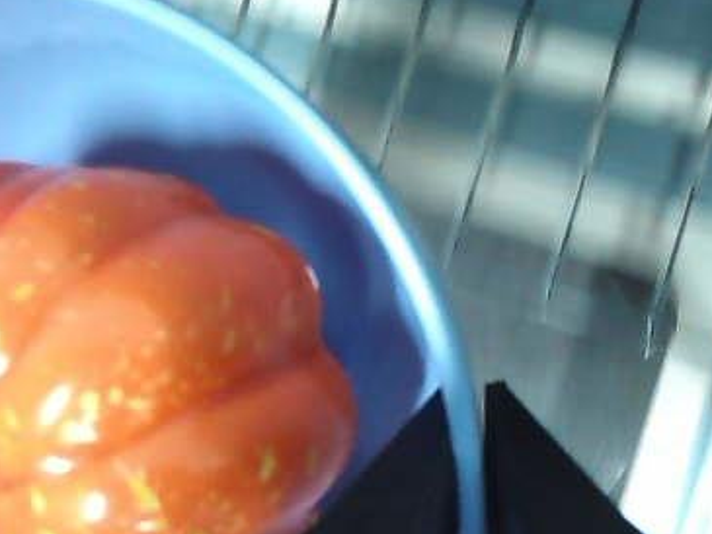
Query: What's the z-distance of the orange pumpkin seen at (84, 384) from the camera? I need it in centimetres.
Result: 11.7 centimetres
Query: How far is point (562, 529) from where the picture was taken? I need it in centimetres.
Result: 8.3 centimetres
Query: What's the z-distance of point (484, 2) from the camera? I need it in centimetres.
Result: 26.2 centimetres
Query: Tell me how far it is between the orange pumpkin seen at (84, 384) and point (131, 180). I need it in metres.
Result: 0.032 metres
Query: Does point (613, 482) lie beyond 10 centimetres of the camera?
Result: yes
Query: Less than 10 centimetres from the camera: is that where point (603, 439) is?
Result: no
